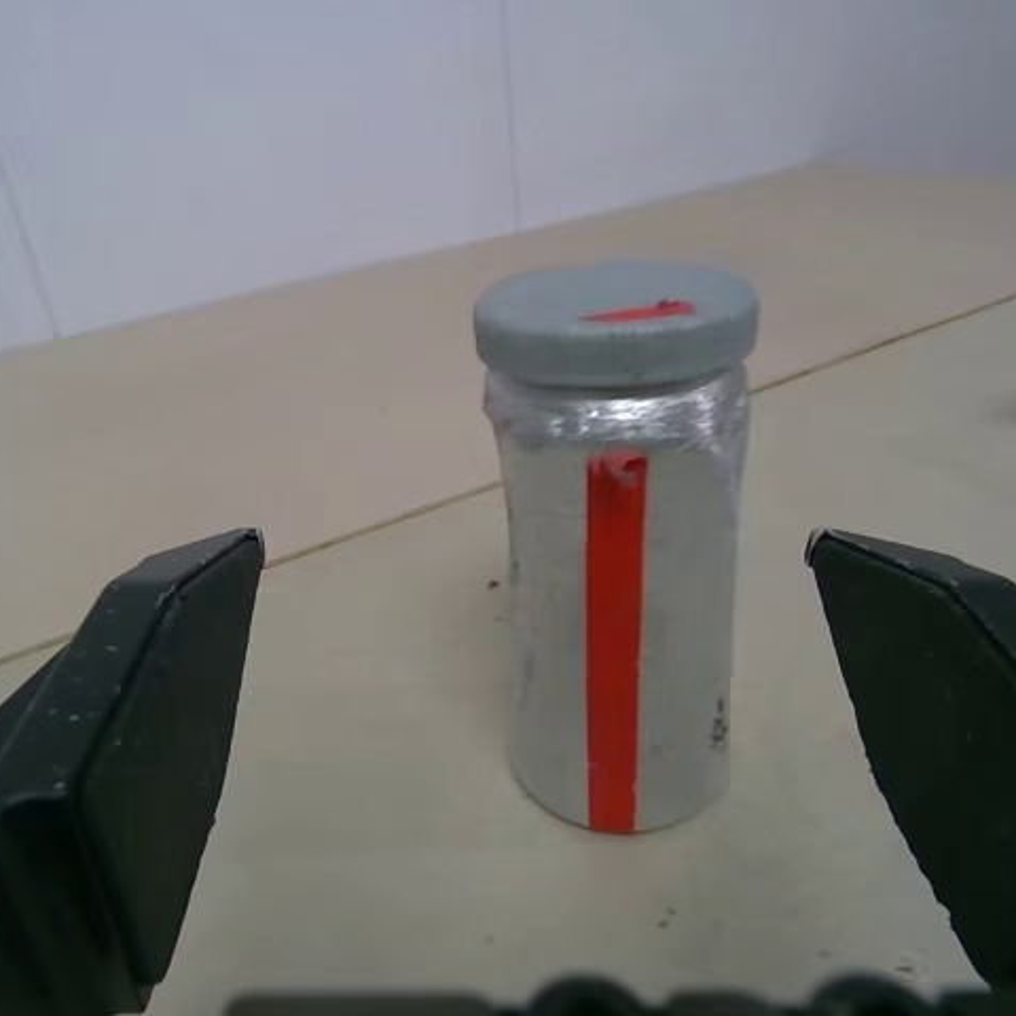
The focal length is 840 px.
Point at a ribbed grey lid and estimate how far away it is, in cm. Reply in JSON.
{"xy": [621, 322], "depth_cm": 13.7}
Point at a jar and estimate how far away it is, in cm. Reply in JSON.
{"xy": [617, 375], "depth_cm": 13.7}
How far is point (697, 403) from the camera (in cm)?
13.9
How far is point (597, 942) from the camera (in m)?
0.15
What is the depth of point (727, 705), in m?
0.18
